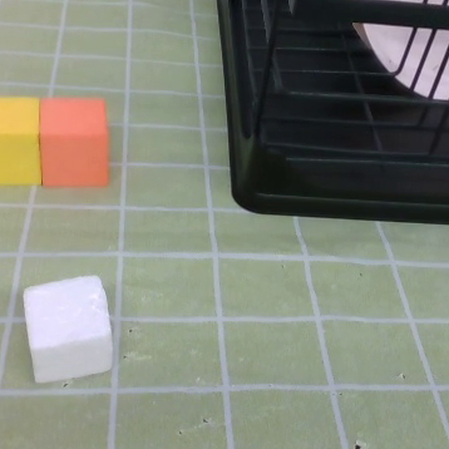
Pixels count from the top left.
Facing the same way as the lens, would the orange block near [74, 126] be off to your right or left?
Left.
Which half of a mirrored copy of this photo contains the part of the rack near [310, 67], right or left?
Left.
